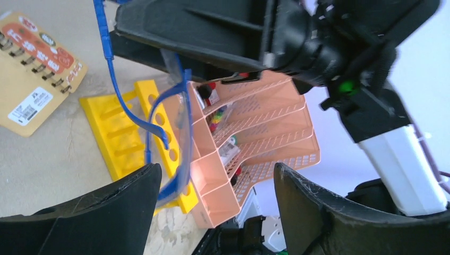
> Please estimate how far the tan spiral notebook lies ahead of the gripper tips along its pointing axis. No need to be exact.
17 cm
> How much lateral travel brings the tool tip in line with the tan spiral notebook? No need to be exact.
Left 23 cm
